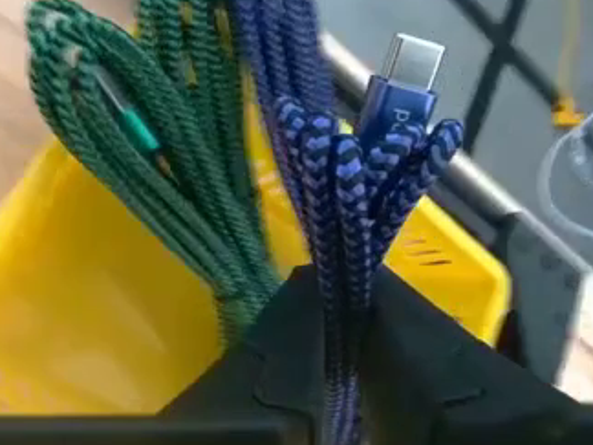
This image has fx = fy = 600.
How far does the camera sit from the surface at (233, 149) (cm)? Leave out the unit.
Answer: 14.3
Please report the distance between the lens and the yellow basket seen at (15, 312). (Unit: cm) Leave out the unit.
Answer: 17.2
Taking the surface at (273, 30) as the reference, how far behind it is the surface at (442, 238) in depth (cm)? Leave out the unit.
Answer: 8.0
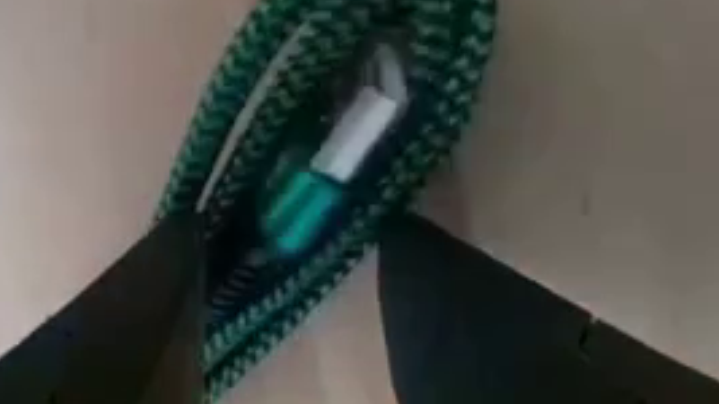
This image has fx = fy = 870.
How far does the camera sit from the plug seen at (362, 133) (cm)? Leave out the unit.
Answer: 9.9
Please report the distance between the lens and the surface at (195, 364). (Unit: cm) Leave out the unit.
Answer: 9.1
Taking the surface at (232, 168) as the reference, how far behind it is the surface at (284, 373) in depth (cm)? Leave out the unit.
Answer: 2.3
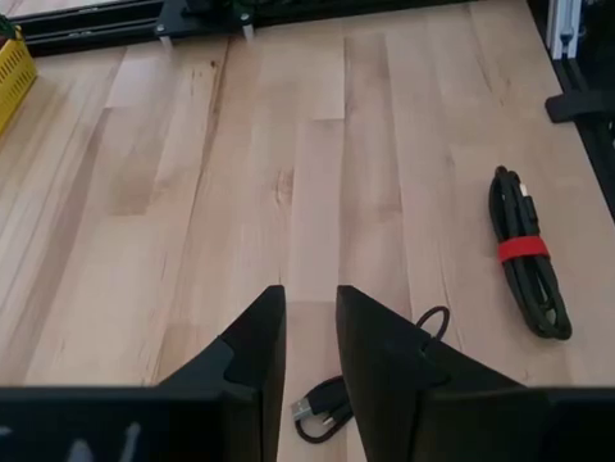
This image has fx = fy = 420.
How far does the camera sit from the surface at (596, 143) (cm)? Leave out the unit.
Answer: 36.0
Please report the distance between the lens and the surface at (229, 182). (Unit: cm) Leave out the unit.
Answer: 38.4
Taking the surface at (273, 407) as the reference, how far behind it is the surface at (42, 176) in depth (cm)? Leave out the unit.
Answer: 34.6
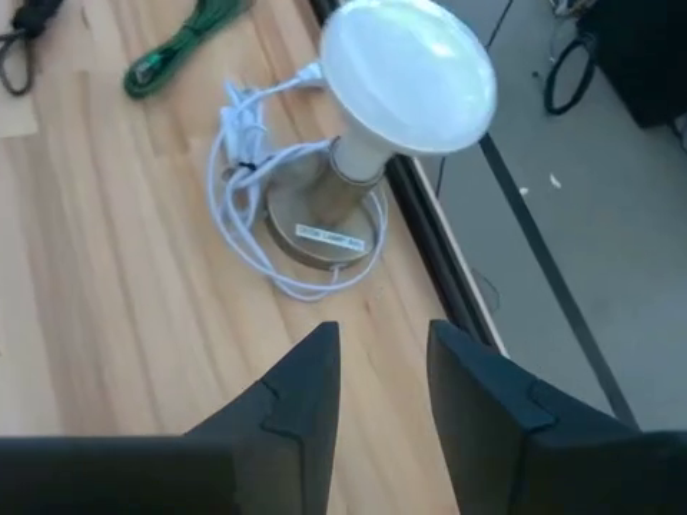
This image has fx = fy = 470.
How far does the camera sit from the small label seen at (327, 238) (cm)? Leave out the unit.
Answer: 34.7
Please report the distance between the lens and the surface at (275, 76). (Unit: cm) Leave out the unit.
Answer: 40.8
Taking the surface at (63, 76) as the reference, how far behind it is the surface at (683, 37) in depth (cm)? Leave out the unit.
Answer: 153.2
